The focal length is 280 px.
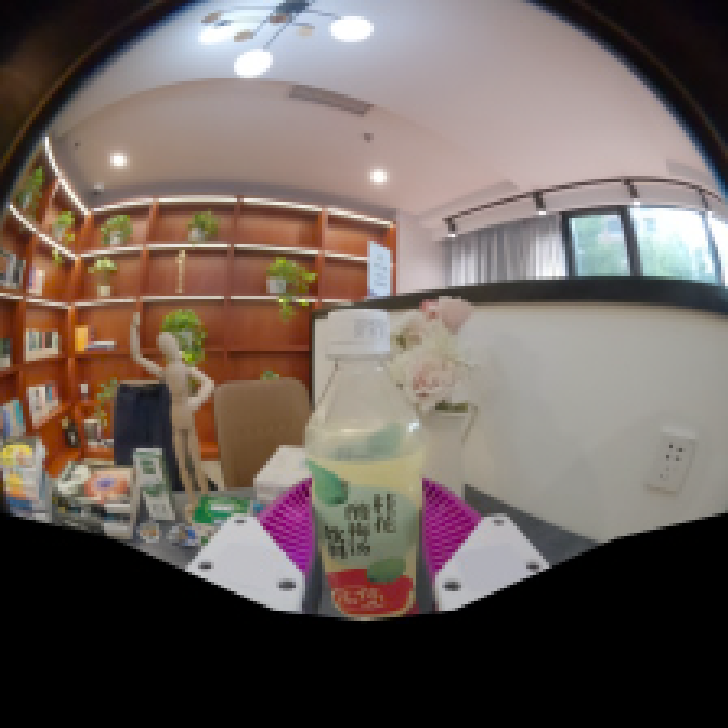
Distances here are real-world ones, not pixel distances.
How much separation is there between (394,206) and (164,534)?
2.994 meters

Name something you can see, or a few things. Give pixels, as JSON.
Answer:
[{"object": "window", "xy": [602, 245]}, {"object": "clear plastic bottle", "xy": [365, 472]}]

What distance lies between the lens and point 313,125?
130.4 cm

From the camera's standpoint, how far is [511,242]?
2.132 meters

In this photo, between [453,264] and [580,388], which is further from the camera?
[453,264]

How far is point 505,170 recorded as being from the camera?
59.53 inches

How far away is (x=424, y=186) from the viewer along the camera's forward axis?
2.128m

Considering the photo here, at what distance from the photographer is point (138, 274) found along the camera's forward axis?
1.756 meters

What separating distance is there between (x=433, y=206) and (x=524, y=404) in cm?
266.3

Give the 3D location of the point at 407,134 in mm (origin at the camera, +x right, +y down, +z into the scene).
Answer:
(279, -1514, 1411)

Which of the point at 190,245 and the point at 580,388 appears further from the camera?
the point at 190,245

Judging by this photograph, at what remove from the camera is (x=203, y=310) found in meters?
2.089

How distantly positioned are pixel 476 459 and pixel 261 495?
1.415 feet

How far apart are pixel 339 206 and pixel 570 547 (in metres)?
2.802

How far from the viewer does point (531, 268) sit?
202.9 centimetres

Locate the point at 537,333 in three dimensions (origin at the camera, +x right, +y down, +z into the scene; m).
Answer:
(0.297, -0.051, 0.425)

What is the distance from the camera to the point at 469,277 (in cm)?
260.2

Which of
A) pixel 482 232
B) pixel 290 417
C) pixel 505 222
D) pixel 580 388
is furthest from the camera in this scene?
pixel 482 232
